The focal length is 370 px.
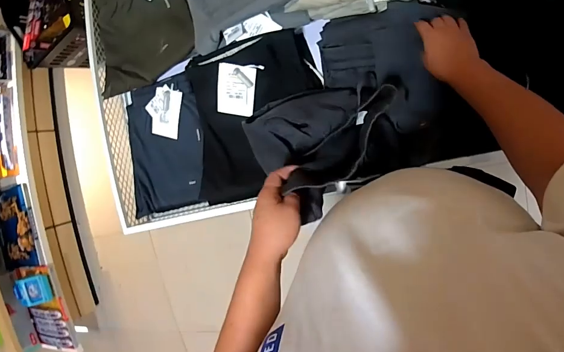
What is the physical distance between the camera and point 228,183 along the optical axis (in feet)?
2.747

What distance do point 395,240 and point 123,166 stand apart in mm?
752

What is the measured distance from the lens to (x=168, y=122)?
0.881m

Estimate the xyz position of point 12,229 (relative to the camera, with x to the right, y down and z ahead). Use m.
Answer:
(-1.399, 0.254, 1.537)

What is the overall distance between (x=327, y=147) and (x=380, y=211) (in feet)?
0.767

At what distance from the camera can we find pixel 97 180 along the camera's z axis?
1.838m

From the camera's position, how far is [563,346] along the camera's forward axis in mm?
151

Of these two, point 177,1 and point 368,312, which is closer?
point 368,312

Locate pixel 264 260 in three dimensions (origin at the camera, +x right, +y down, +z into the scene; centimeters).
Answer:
(-2.4, 11.5, 50.0)

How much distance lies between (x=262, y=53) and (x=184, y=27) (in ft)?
0.852

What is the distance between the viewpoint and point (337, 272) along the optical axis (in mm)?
359

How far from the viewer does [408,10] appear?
2.062 feet

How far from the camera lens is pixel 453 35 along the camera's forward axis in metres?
0.534

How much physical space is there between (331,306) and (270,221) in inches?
7.91

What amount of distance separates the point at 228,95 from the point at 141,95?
0.928ft

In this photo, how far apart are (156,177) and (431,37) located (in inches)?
27.92

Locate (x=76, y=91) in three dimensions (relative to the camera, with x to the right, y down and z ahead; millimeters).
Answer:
(-1146, -486, 1816)

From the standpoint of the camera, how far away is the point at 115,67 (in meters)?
0.851

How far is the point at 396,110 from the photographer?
26.20 inches
